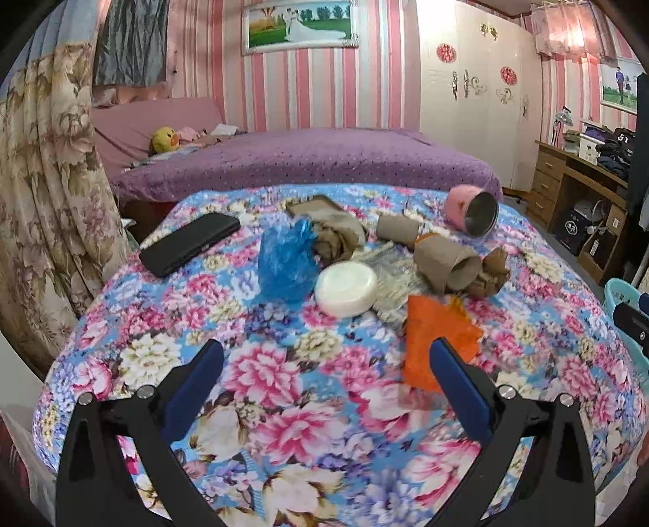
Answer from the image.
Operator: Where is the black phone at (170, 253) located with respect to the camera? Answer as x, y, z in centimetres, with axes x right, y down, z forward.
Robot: (-20.5, -1.7, 28.6)
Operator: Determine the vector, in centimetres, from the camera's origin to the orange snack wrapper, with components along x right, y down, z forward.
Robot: (7.9, 4.1, 17.1)
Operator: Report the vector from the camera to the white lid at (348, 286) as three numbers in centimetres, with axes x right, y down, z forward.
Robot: (2.1, 1.8, 22.5)
